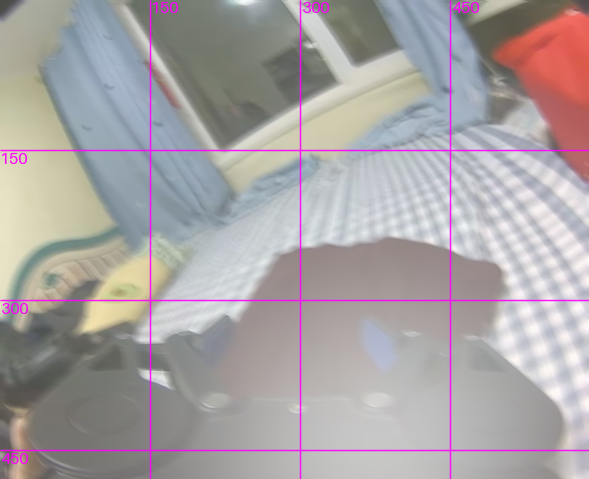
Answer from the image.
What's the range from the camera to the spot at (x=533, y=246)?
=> Approx. 10.2in
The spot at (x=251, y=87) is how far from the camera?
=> Approx. 50.1in
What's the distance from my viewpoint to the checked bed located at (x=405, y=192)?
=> Approx. 22.9in
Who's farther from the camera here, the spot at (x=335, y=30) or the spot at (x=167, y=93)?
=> The spot at (x=167, y=93)
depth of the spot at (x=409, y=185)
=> Approx. 23.6in
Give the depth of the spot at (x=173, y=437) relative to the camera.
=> Approx. 1.6in
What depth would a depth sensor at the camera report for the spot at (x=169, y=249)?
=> Approx. 44.8in
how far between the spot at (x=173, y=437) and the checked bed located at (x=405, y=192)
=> Approx. 24.8in
